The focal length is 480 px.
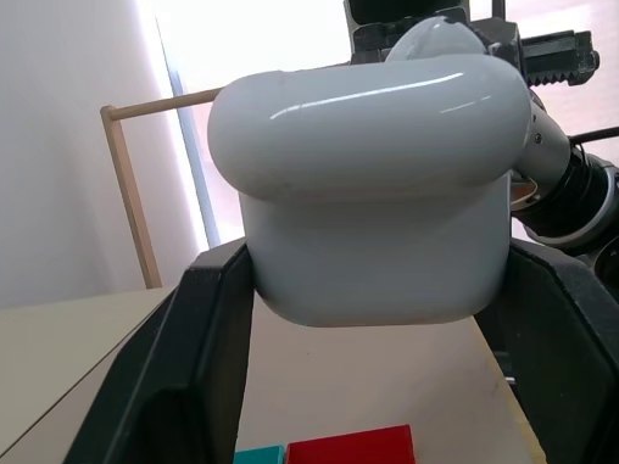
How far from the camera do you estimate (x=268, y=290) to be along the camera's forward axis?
0.094m

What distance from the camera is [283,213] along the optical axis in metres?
0.086

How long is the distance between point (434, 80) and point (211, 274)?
0.154 ft

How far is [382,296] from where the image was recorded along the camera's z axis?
0.090 metres

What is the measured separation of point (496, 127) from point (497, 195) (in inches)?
0.64

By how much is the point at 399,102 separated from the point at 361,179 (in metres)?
0.013

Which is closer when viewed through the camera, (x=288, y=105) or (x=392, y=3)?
(x=288, y=105)

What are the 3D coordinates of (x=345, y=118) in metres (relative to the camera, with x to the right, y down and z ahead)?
(0.005, -0.017, 0.071)

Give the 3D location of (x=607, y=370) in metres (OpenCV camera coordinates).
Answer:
(0.038, 0.018, 0.059)

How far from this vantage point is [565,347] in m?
0.067

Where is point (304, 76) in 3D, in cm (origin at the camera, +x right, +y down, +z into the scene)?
(-0.1, -2.5, 7.6)

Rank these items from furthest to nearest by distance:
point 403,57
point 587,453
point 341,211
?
point 403,57, point 341,211, point 587,453

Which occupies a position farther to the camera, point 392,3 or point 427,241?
point 392,3

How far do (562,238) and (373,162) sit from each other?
27.4cm

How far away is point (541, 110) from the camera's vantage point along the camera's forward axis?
0.263 meters

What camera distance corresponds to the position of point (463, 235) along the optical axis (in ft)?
0.274

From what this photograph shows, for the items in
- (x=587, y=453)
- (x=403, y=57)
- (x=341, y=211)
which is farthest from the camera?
(x=403, y=57)

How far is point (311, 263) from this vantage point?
0.090 metres

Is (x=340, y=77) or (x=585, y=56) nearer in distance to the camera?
(x=340, y=77)

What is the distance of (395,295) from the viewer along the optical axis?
0.090m

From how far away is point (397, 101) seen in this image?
0.229ft

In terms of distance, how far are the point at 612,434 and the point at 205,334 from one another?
5.5 centimetres
